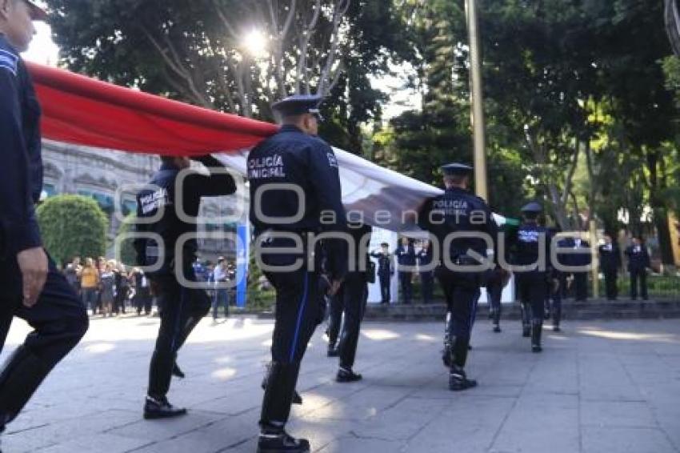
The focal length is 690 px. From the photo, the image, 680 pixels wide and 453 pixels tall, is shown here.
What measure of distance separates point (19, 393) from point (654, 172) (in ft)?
101

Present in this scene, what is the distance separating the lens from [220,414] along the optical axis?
16.0 feet

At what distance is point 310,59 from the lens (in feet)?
70.7

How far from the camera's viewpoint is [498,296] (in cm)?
1273

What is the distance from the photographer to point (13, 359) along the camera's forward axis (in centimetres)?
312

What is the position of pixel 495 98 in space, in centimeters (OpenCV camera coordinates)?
(548, -452, 2422)

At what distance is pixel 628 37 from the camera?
20.8 m

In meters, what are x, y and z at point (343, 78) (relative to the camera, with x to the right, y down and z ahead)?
(0.12, -4.75, 22.12)

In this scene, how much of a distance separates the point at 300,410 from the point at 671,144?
82.1 feet

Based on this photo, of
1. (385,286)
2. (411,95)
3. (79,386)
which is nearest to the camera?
(79,386)

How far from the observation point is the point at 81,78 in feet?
12.5

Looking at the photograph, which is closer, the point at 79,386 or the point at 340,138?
the point at 79,386

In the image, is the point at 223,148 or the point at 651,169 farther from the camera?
the point at 651,169

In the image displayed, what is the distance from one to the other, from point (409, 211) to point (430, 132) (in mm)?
16662

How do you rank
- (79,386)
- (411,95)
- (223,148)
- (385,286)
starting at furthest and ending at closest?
(411,95)
(385,286)
(79,386)
(223,148)

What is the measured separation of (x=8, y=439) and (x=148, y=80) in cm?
1745

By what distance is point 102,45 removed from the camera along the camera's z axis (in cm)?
1967

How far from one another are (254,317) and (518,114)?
43.0 ft

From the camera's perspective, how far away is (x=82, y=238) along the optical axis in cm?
3975

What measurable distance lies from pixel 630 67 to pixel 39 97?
2035 centimetres

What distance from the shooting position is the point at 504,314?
51.9ft

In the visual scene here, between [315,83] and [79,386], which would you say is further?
[315,83]

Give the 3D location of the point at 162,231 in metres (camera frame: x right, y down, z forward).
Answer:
(-1.26, 0.04, 4.87)
